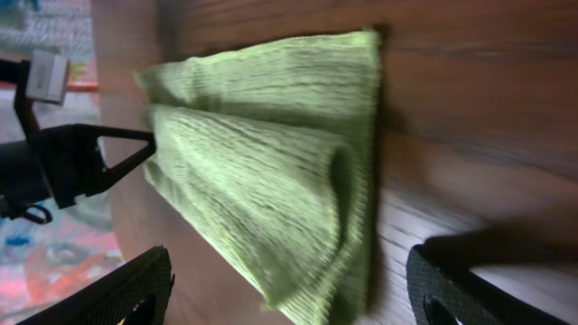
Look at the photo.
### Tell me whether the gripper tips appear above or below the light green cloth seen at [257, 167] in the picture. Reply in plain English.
In the picture, the gripper tips are below the light green cloth seen at [257, 167].

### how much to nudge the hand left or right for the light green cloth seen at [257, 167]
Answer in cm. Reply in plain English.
In the left-right direction, the light green cloth seen at [257, 167] is displaced from the claw by 1.3 cm to the left.

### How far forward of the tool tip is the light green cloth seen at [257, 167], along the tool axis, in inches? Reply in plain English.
The axial distance from the jaws to the light green cloth seen at [257, 167] is 1.9 in.

